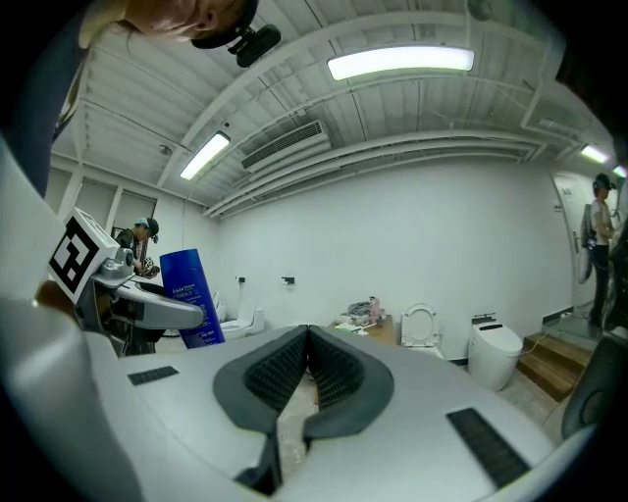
Of the point at 367,265 and the point at 225,241, which lies nearer to the camera?
A: the point at 225,241
B: the point at 367,265
Answer:
B
Measure the point at 367,265 to the point at 213,287, straight line.
A: 2.02m
B: 3.22m
Answer:
B
How far is the point at 283,289 located from the point at 375,329?
A: 2.10m
B: 3.09m
C: 1.43m
D: 4.53m
Answer:
C
